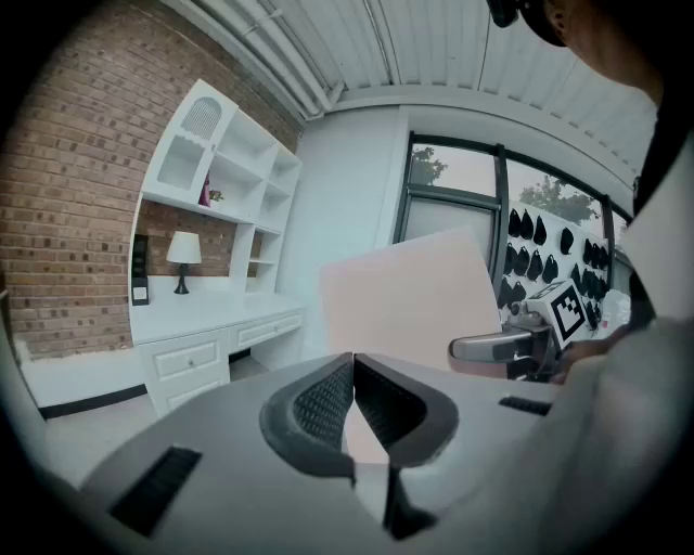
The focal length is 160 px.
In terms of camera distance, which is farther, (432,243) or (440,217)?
(440,217)

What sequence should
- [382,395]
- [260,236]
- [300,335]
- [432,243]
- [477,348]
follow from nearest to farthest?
[382,395], [477,348], [432,243], [300,335], [260,236]

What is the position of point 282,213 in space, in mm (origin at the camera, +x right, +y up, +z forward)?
(-554, 520, 1254)

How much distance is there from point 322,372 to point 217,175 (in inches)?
53.69

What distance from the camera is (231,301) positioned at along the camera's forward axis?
0.835 metres

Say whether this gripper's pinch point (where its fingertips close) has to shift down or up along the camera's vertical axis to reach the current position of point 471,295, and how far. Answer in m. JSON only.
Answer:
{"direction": "up", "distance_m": 0.028}

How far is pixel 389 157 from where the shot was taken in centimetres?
114.8

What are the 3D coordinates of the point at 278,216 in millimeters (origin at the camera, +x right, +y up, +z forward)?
(-599, 500, 1269)

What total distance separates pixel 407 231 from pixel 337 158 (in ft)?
3.023

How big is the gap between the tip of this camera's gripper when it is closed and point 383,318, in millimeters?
101

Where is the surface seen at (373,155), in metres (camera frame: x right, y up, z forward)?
(0.205, 1.016, 1.193)

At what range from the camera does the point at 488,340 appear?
0.147 m

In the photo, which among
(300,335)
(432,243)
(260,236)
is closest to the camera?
(432,243)

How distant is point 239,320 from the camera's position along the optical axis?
667 millimetres

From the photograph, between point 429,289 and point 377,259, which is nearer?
point 429,289

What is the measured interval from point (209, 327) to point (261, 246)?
949 millimetres

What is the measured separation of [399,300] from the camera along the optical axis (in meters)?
0.203

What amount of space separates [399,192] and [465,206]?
0.634 meters

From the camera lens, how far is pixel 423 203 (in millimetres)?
1353

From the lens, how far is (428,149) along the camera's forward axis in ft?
4.318

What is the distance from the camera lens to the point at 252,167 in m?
1.009

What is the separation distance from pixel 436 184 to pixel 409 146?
51.4cm

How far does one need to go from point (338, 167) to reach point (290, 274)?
106.2 cm

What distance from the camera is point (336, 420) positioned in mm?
73

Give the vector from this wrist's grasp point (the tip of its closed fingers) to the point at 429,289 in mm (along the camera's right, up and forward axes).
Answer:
(95, 35, 86)

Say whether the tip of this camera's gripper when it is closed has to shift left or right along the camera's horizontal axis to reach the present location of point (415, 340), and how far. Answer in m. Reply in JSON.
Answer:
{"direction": "right", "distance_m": 0.076}

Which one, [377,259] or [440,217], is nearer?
[377,259]
